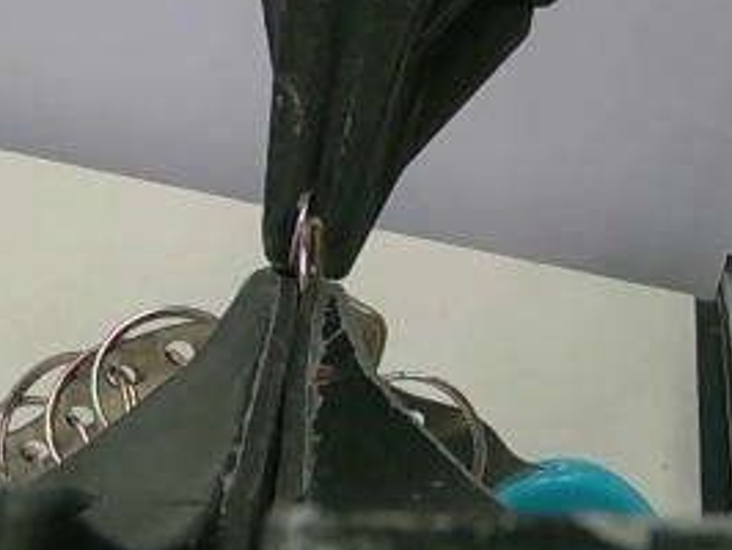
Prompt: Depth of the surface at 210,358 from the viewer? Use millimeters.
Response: 111 millimeters

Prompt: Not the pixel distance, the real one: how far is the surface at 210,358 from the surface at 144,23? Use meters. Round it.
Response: 0.76 meters

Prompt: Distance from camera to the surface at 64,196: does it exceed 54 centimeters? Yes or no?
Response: yes

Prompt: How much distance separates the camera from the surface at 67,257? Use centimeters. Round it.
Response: 73 centimeters

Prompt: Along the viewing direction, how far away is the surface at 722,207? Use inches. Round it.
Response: 31 inches

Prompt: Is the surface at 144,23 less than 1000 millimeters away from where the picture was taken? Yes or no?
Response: yes

